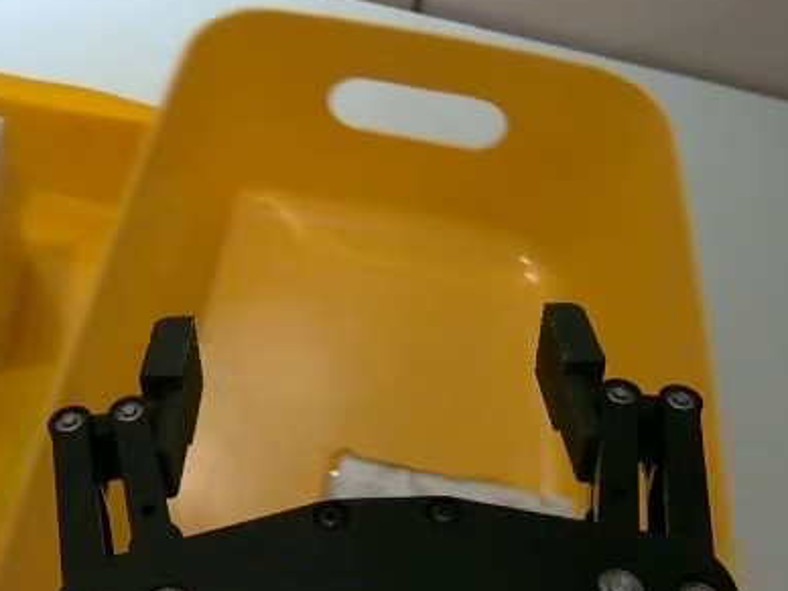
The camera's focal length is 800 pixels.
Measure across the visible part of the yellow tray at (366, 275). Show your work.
Physical span ~ 20.6 cm
Opposite edges: (109, 265), (697, 296)
Span in pixels = sqrt((697 - 109)**2 + (296 - 265)**2) = 589 px
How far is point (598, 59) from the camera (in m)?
0.528
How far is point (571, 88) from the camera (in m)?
0.344
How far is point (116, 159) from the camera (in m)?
0.366
